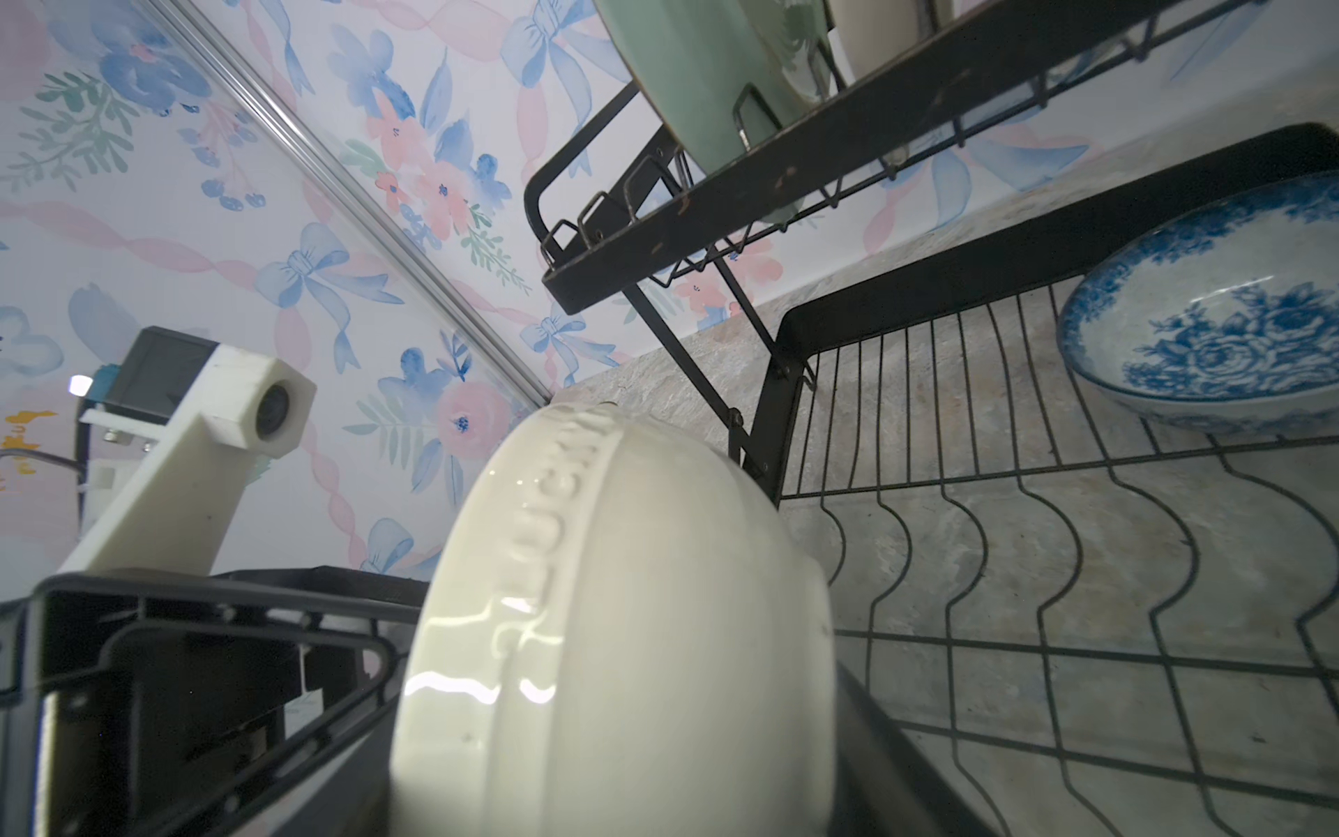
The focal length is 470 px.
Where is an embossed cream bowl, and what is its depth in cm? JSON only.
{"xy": [616, 699], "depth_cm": 6.3}
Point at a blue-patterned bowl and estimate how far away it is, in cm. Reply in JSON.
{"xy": [1160, 344], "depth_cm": 23.4}
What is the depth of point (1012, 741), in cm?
20.3
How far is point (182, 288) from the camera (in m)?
0.54
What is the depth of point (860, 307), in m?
0.37
